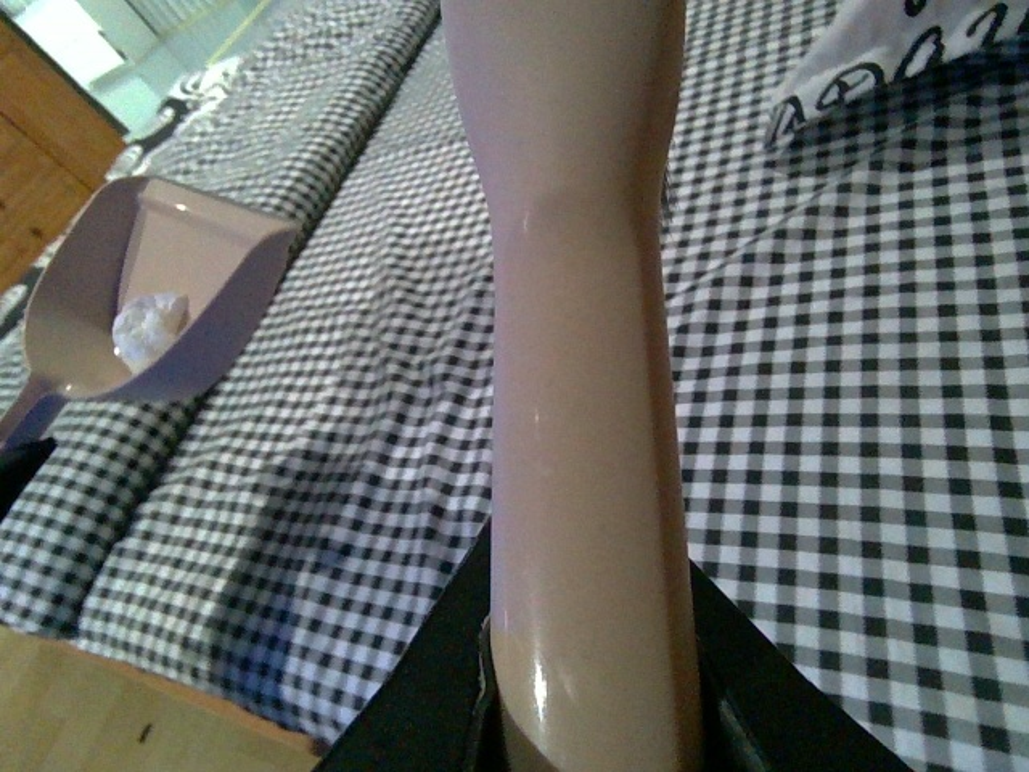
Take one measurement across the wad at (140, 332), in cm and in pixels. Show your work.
True size ≈ 6.4 cm
Edges: (117, 356), (179, 295)
Size in the image = √((179 − 117)² + (356 − 295)²) = 87 px
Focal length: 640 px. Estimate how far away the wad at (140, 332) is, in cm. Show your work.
Depth = focal length × true size / size in the image = 640 × 6.4 / 87 = 47.1 cm
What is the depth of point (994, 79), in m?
0.477
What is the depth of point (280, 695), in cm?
47.4
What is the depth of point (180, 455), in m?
0.710
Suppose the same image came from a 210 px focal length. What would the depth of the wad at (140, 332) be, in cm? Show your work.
Depth = focal length × true size / size in the image = 210 × 6.4 / 87 = 15.4 cm
